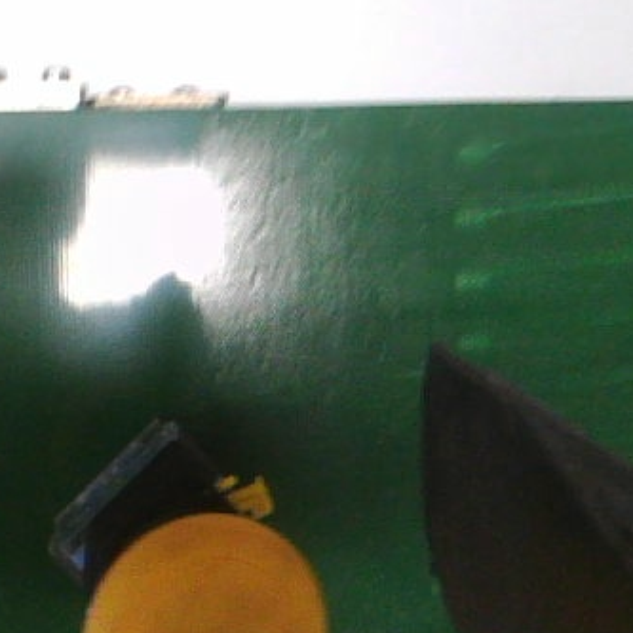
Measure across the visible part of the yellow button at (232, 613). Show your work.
True size ≈ 3.4 cm
Edges: (88, 613), (326, 613)
Size in pixels = 326 - 88 = 238 px
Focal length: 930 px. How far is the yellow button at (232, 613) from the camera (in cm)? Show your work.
Depth = focal length * true size / size in pixels = 930 * 3.4 / 238 = 13.3 cm
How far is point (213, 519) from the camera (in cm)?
14.4
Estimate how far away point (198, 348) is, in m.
0.223
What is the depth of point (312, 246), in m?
0.228
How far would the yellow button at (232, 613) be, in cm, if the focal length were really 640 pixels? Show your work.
Depth = focal length * true size / size in pixels = 640 * 3.4 / 238 = 9.1 cm
